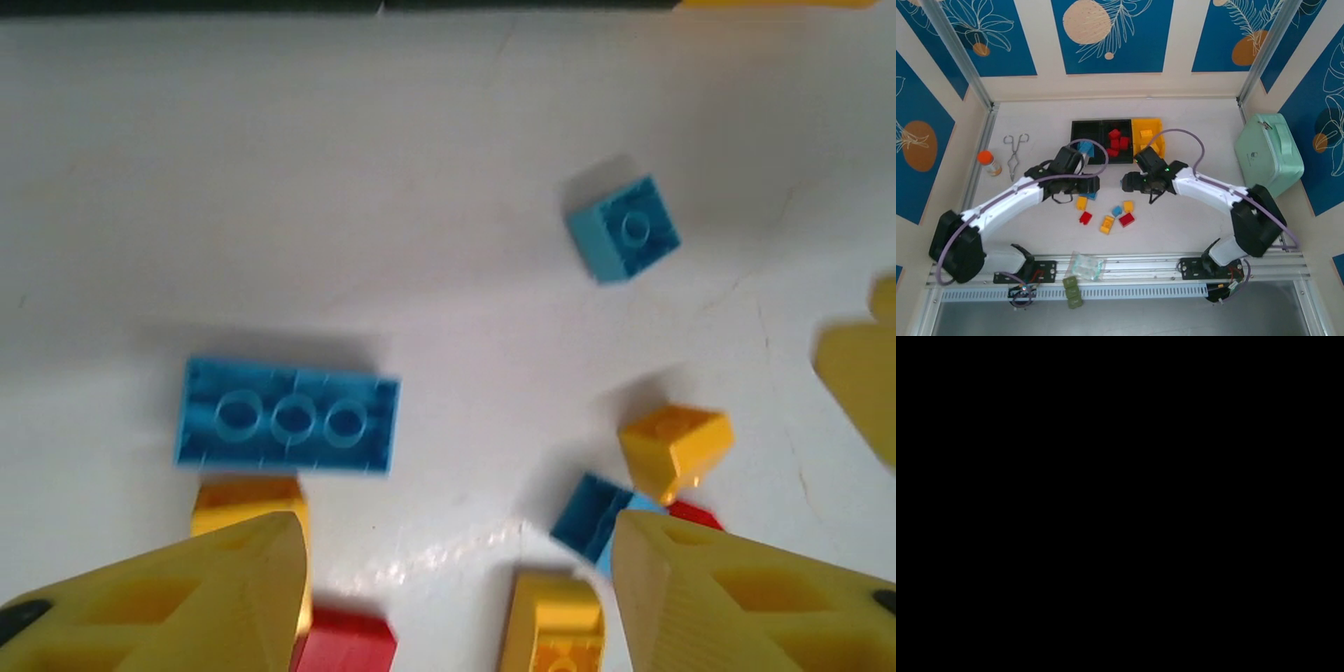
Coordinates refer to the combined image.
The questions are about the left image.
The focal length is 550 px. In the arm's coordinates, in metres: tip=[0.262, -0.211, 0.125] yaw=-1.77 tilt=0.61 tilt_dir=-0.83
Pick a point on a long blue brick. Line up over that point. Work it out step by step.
Long blue brick: pixel (287, 415)
Spot straight below the gripper: (353, 455)
Gap right in the picture ≈ -0.019 m
Gap up in the picture ≈ 0.013 m
Picture right, in the arm's axes = (cos(yaw), sin(yaw)) = (cos(-1.77), sin(-1.77)) = (-0.198, -0.980)
Picture up, in the arm's axes = (-sin(yaw), cos(yaw)) = (0.980, -0.198)
Move = gap right * picture right + gap up * picture up = -0.019 * (-0.198, -0.980) + 0.013 * (0.980, -0.198) = (0.017, 0.016) m
Goal = tip + move = (0.262, -0.211) + (0.017, 0.016) = (0.279, -0.195) m
Distance to move = sqrt(0.017^2 + 0.016^2) = 0.023 m
Already lined up (within 0.02 m)? 0.023 >= 0.02, so no
